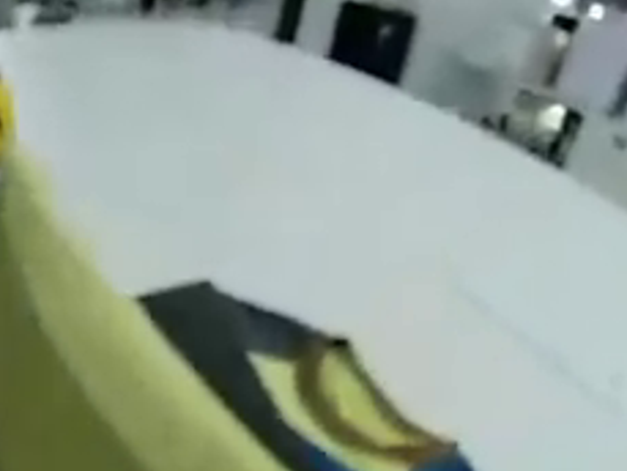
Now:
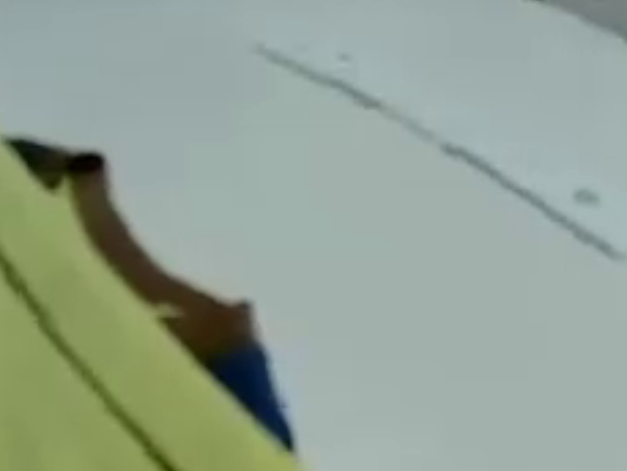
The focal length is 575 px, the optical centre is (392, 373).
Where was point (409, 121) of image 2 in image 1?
[509, 325]
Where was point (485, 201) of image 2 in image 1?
[558, 384]
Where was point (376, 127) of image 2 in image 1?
[492, 330]
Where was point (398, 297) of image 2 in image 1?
[522, 442]
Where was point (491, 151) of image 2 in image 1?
[558, 348]
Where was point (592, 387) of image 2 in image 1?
out of view
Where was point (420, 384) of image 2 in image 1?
out of view
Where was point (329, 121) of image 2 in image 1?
[465, 325]
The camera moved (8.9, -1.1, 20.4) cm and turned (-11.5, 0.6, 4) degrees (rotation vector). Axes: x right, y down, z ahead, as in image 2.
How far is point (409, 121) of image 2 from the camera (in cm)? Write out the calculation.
Same point in image 1: (509, 325)
Lens distortion: too large to triangulate
Estimated depth: about 31.6 cm
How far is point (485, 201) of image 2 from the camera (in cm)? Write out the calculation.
Same point in image 1: (558, 384)
Lens distortion: too large to triangulate
Estimated depth: about 27.3 cm
